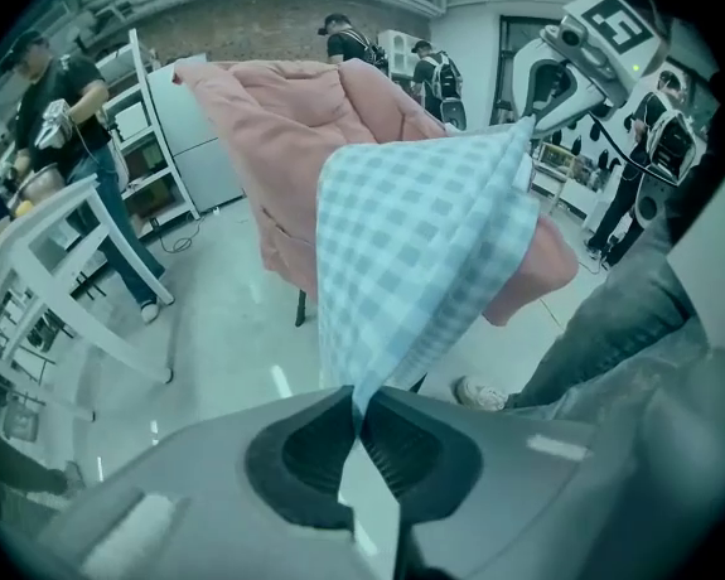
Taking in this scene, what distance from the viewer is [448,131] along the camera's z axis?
46.0 centimetres

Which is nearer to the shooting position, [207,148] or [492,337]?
[492,337]

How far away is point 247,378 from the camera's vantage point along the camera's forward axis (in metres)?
0.587

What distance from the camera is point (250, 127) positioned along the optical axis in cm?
17.4

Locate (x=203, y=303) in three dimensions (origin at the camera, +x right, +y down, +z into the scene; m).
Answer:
(-0.832, 0.070, 0.820)

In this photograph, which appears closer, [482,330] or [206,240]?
[482,330]

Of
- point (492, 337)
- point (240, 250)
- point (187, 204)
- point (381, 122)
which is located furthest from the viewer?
point (187, 204)

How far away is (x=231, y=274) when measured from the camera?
37.67 inches

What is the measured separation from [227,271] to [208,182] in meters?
1.291

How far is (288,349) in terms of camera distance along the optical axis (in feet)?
2.205

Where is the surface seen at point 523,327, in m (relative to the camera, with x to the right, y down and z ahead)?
(0.746, 0.170, 0.731)

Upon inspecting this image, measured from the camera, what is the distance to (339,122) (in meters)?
0.461

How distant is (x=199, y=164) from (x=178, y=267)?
1099 mm

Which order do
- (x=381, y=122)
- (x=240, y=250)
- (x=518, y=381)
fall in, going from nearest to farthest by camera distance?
(x=381, y=122) → (x=518, y=381) → (x=240, y=250)

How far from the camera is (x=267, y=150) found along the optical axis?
0.184 meters

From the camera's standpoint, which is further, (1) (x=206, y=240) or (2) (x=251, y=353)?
(1) (x=206, y=240)

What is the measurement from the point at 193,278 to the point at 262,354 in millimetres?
810

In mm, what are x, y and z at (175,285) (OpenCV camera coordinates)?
(-1184, -30, 910)

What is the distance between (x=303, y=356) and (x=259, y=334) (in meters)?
0.222

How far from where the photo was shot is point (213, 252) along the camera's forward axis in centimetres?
111.0

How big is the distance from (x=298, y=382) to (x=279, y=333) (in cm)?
22.2

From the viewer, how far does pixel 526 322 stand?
2.452 ft

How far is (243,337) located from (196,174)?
1824 mm
